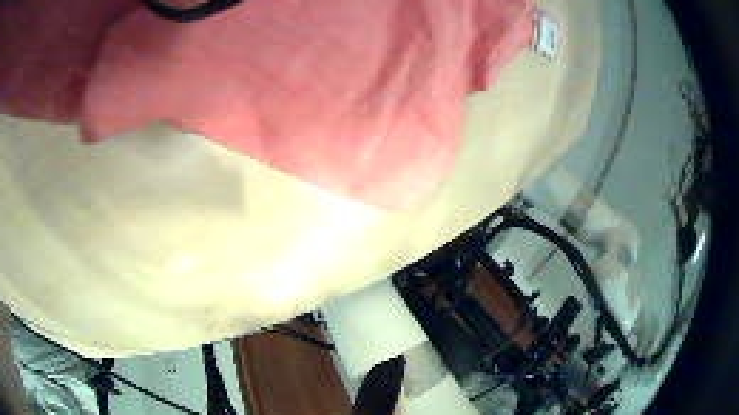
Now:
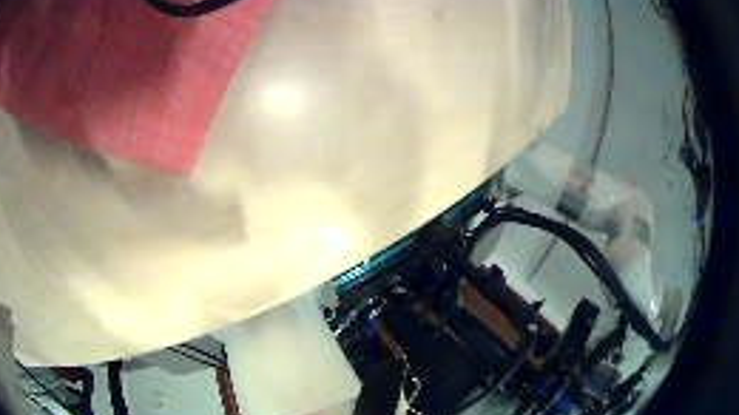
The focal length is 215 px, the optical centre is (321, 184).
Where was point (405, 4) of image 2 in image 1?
[500, 105]
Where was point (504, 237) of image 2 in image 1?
[515, 239]
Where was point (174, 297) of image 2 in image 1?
[329, 279]
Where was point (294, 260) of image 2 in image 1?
[403, 251]
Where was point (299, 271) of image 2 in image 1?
[401, 257]
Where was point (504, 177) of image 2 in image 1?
[522, 192]
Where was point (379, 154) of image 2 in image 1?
[463, 190]
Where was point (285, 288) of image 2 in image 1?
[389, 269]
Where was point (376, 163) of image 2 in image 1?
[460, 195]
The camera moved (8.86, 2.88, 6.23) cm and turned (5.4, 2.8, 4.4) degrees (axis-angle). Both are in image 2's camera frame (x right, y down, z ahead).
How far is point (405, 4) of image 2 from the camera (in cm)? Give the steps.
Same point in image 1: (500, 105)
Lens distortion: too large to triangulate
Depth: about 8.1 cm
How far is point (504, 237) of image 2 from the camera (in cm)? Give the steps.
Same point in image 1: (515, 239)
Lens distortion: too large to triangulate
Depth: about 107.2 cm
